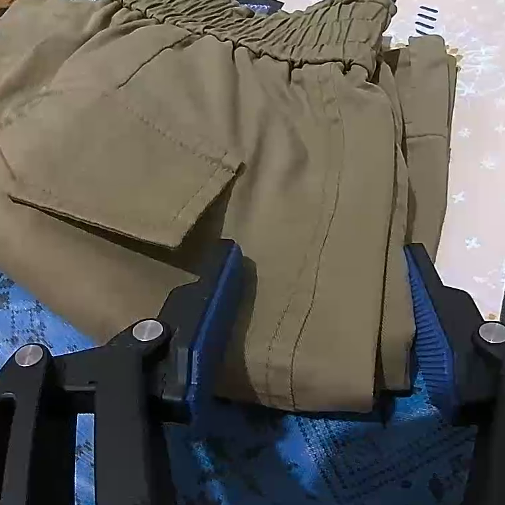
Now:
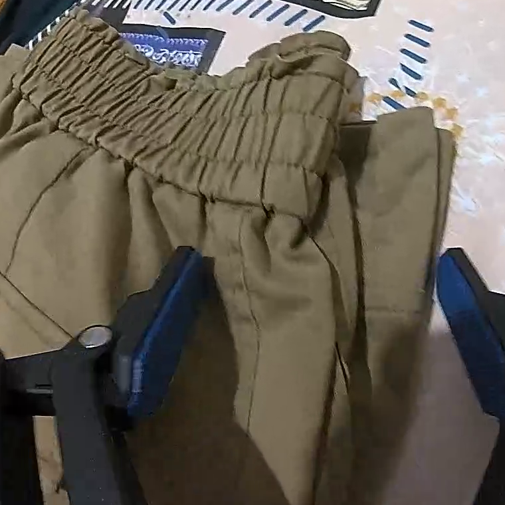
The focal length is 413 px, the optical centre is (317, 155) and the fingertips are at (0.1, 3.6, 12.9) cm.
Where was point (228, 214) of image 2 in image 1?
[314, 68]
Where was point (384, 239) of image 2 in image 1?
[418, 100]
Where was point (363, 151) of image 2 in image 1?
[395, 63]
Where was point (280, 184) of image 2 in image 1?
[354, 50]
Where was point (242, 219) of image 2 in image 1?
[330, 66]
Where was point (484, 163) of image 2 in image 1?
[478, 76]
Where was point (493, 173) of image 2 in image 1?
[484, 81]
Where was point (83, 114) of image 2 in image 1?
[185, 18]
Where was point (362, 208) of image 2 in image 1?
[400, 85]
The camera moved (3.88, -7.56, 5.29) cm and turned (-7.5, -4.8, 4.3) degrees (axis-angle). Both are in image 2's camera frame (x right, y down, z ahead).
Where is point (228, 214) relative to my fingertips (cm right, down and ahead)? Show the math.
Same point in image 1: (314, 68)
Lens distortion: small
Corrected for the turn = (314, 68) rotated by (7.5, 4.8, -4.3) degrees = (340, 9)
Disparity in y = 9 - 214 = -205 px
Pixels from centre = 9 - 155 = -146 px
Depth = (focal length × move down - pixels from centre × move ahead) / disparity = (413 × (-7.56) - (-146) × 5.29) / (-205) = (-3122.28 - (-772.34)) / (-205) = -2349.94 / (-205) = 11.5 cm
Right of the camera = (x - centre x) × depth / focal length = (228 - 317) × 11.5 / 413 = -2.5 cm
Down from the camera = (y - centre y) × depth / focal length = (214 - 155) × 11.5 / 413 = 1.6 cm
From the fingertips = (right, down, depth) - fingertips = (-2.5, 1.6, 11.5) - (0.1, 3.6, 12.9) = (-2.6, -2.0, -1.4) cm
Would closing now pinch that exact spot? no
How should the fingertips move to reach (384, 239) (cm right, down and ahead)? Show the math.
Same point in image 1: (418, 100)
Lens distortion: small
Corrected for the turn = (418, 100) rotated by (7.5, 4.8, -4.3) degrees = (452, 32)
Disparity in y = 32 - 239 = -207 px
Pixels from centre = 32 - 155 = -123 px
Depth = (focal length × move down - pixels from centre × move ahead) / disparity = (413 × (-7.56) - (-123) × 5.29) / (-207) = (-3122.28 - (-650.67)) / (-207) = -2471.61 / (-207) = 11.9 cm
Right of the camera = (x - centre x) × depth / focal length = (384 - 317) × 11.9 / 413 = 1.9 cm
Down from the camera = (y - centre y) × depth / focal length = (239 - 155) × 11.9 / 413 = 2.4 cm
From the fingertips = (right, down, depth) - fingertips = (1.9, 2.4, 11.9) - (0.1, 3.6, 12.9) = (1.8, -1.2, -1.0) cm
Would closing now pinch that exact spot? maybe
